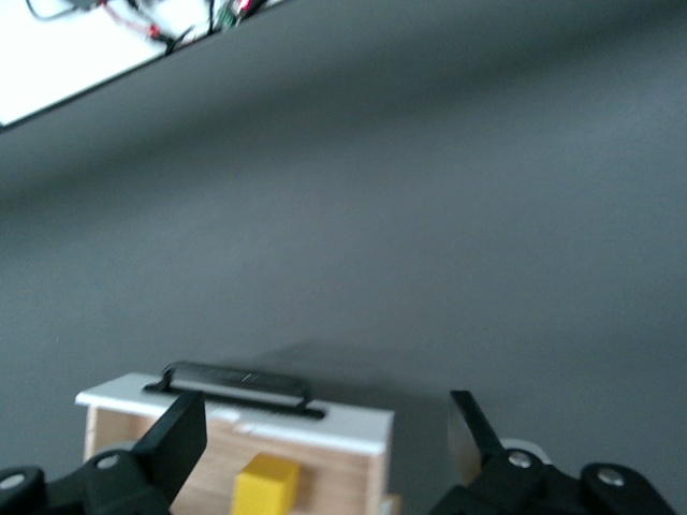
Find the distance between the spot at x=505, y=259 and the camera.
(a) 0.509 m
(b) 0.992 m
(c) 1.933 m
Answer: a
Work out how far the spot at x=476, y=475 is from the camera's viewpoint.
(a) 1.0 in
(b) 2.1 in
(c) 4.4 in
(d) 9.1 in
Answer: c
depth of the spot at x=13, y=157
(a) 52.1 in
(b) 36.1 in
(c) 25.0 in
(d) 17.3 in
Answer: c
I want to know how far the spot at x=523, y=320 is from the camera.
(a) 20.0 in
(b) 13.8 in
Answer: a
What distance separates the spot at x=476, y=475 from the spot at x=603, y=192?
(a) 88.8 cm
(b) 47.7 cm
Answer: b
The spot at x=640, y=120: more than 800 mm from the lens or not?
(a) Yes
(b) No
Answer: b
